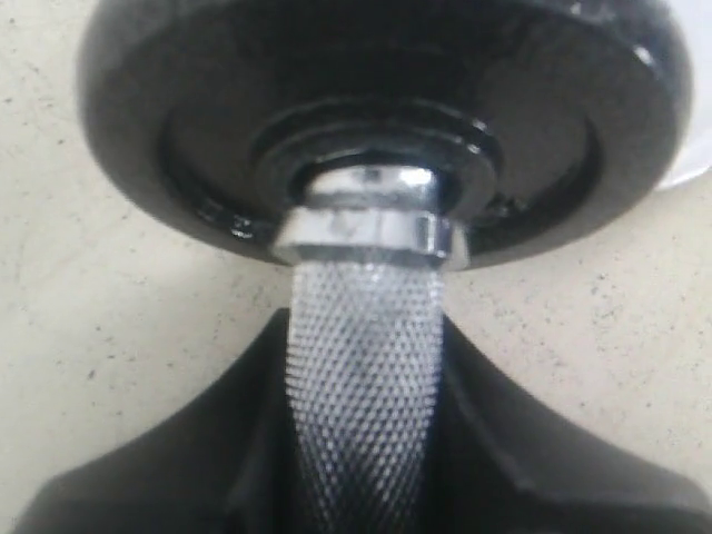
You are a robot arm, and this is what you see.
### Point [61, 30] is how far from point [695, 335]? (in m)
~0.186 m

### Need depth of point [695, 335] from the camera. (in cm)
~14.5 cm

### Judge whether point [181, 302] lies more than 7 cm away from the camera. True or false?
true

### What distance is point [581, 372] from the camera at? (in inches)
~5.6 in

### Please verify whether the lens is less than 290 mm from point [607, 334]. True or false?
true

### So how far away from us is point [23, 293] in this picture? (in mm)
~136 mm

